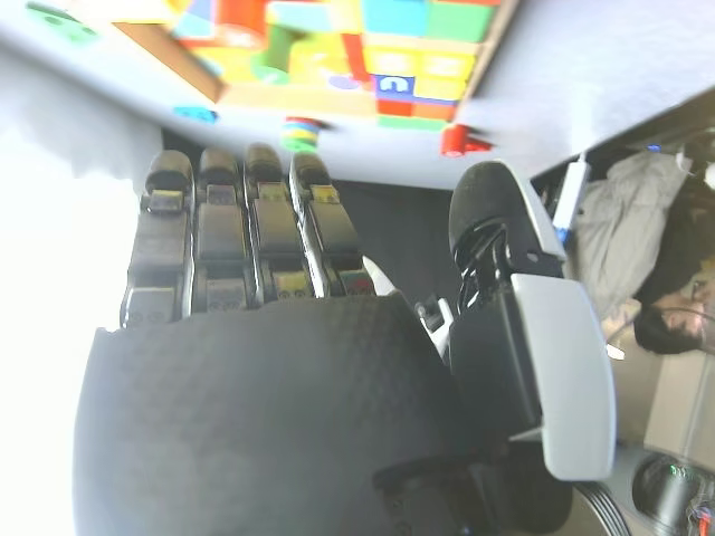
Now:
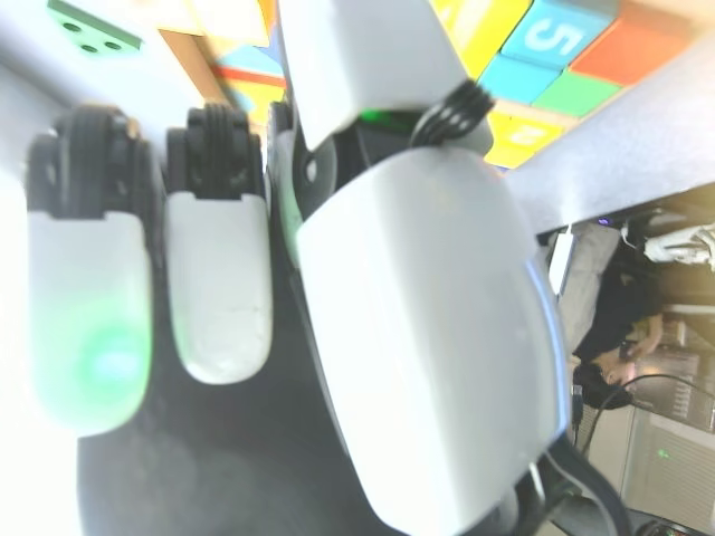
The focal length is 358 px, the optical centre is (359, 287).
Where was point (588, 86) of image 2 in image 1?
[464, 10]
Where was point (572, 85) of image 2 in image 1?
[450, 12]
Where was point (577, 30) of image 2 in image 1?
out of view
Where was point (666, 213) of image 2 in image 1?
out of view
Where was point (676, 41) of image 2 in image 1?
out of view
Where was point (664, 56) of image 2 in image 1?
out of view
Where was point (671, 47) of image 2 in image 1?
out of view
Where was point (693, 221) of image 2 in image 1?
out of view
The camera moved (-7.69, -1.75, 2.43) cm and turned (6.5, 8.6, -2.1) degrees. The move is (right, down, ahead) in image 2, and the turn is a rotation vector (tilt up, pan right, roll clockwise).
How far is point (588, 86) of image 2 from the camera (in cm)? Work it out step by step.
Match in image 1: (464, 10)
Lens distortion: too large to triangulate
Depth by eye ≈ 15.7 cm
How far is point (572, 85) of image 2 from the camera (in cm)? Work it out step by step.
Match in image 1: (450, 12)
Lens distortion: too large to triangulate
Depth by eye ≈ 15.8 cm
